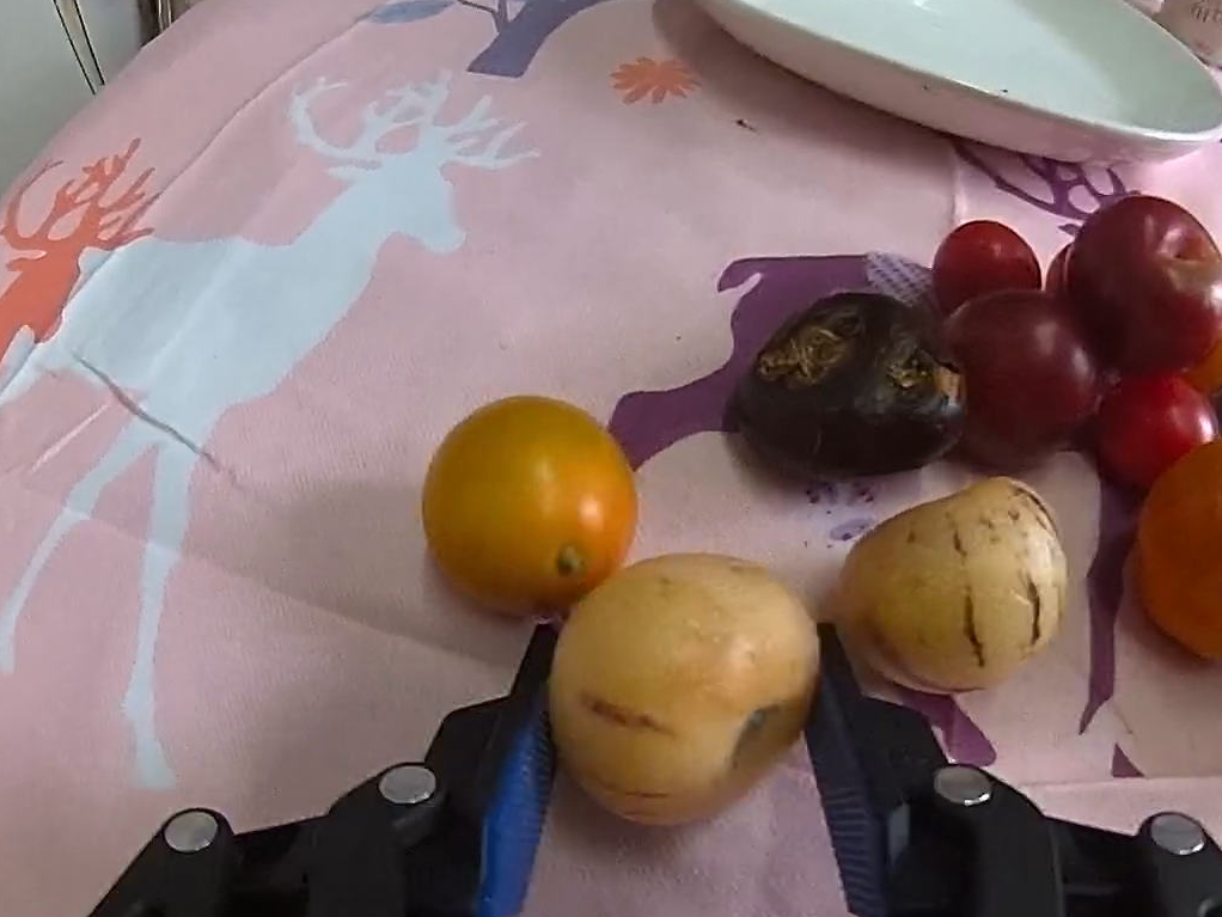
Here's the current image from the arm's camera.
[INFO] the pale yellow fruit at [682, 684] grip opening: 40 mm
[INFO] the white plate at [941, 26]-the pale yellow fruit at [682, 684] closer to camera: the pale yellow fruit
